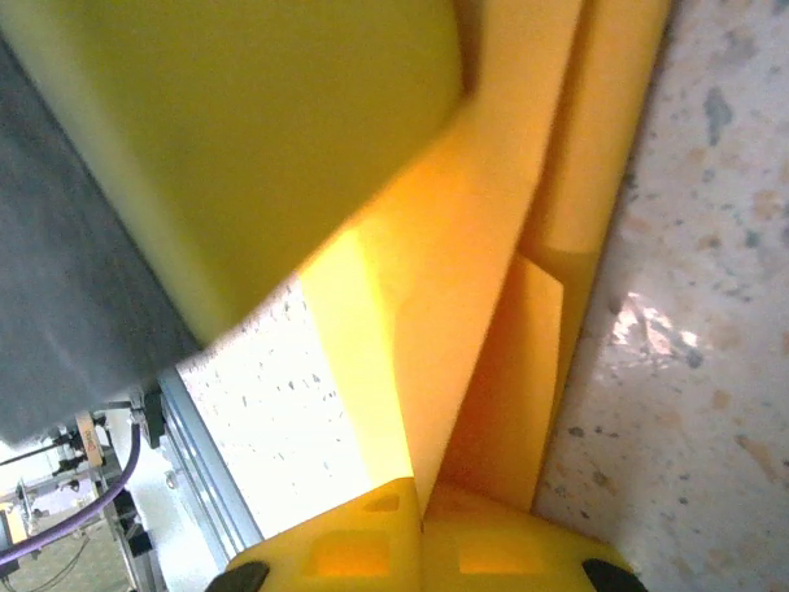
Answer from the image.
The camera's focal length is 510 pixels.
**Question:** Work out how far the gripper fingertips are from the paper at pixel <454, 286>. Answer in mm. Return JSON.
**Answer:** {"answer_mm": 45}

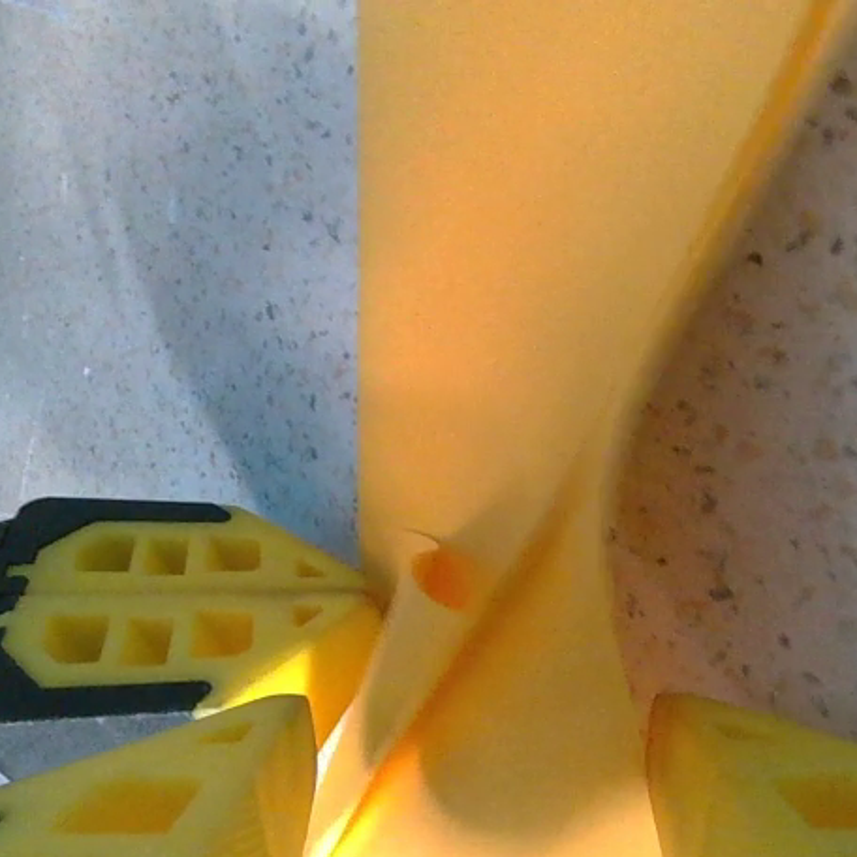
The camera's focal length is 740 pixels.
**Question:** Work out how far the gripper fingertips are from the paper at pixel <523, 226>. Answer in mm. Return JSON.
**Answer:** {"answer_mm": 76}

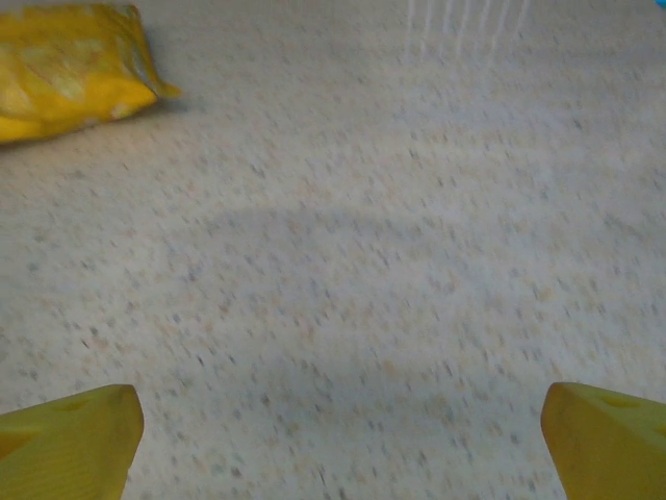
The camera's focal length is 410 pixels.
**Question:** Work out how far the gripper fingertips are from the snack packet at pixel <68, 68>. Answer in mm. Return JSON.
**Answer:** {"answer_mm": 232}

